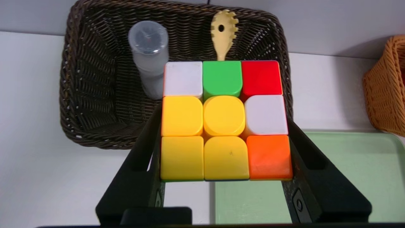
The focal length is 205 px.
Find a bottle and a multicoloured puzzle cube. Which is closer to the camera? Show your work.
Bottle: at (148, 54), depth ≈ 20.4 cm
Multicoloured puzzle cube: at (223, 120), depth ≈ 9.9 cm
Comparison: 9.9 < 20.4
Closer to the camera: multicoloured puzzle cube
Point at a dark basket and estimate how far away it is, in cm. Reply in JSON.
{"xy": [88, 95], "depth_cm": 27.9}
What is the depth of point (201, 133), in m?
0.101
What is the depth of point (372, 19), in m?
0.328
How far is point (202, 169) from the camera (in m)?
0.092
